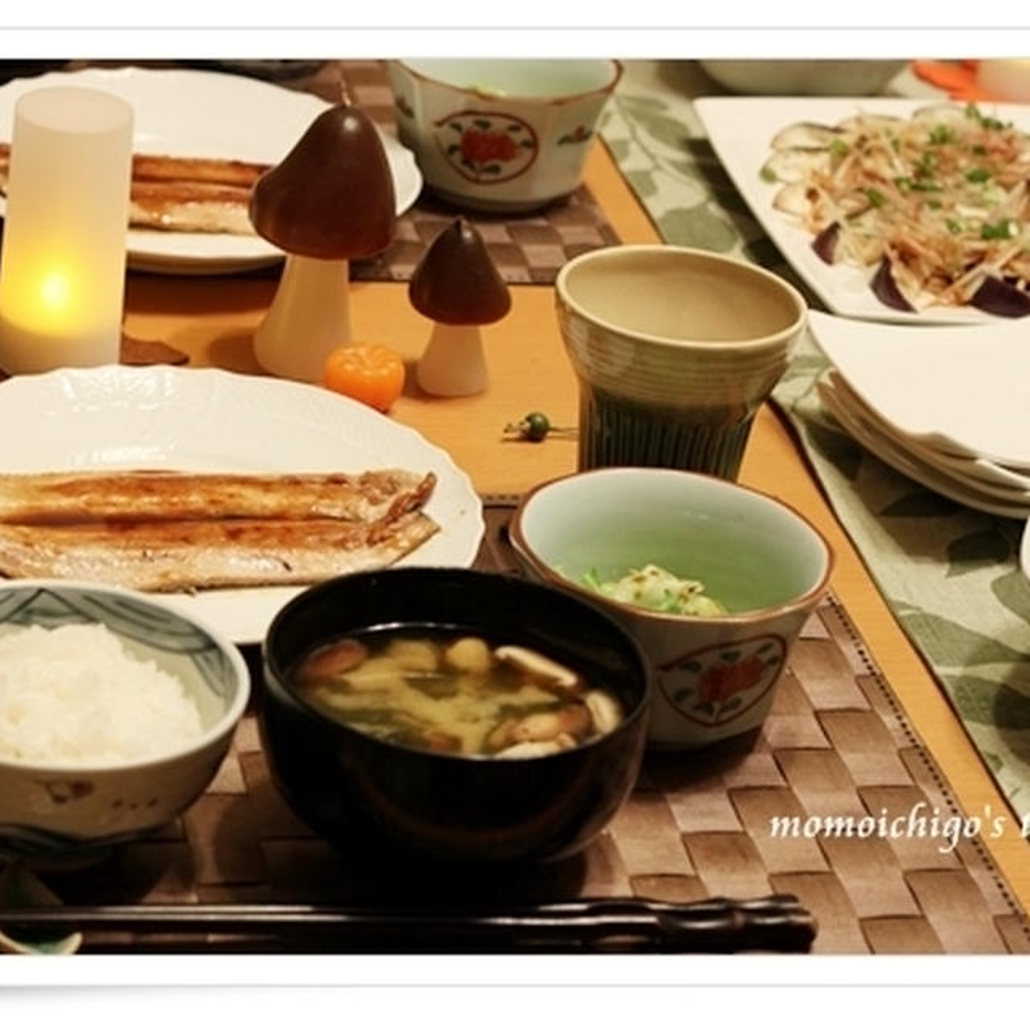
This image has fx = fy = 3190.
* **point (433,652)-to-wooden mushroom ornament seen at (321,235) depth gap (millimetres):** 230
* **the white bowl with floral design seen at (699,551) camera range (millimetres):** 1070
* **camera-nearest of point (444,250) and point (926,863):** point (926,863)
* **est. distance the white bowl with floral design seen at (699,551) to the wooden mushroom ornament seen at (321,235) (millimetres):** 239
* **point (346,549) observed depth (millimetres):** 1088
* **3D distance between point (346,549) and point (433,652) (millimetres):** 102
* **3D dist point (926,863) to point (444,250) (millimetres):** 349
